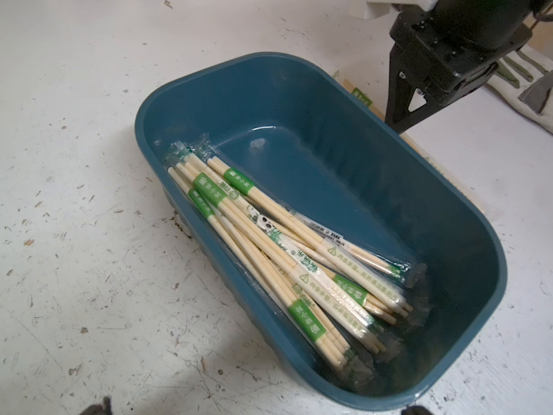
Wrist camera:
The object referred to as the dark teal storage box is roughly 263mm long.
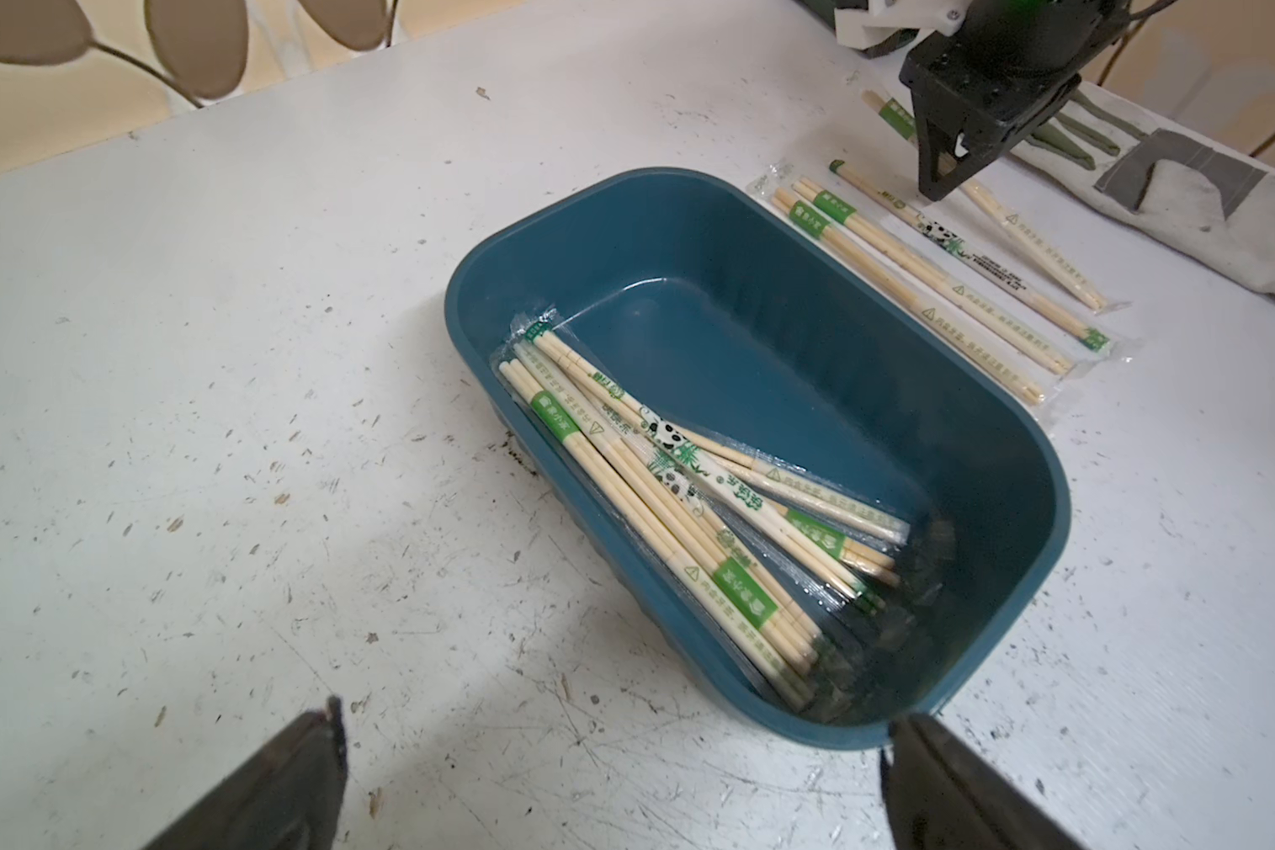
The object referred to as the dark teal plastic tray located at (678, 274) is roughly 243mm long.
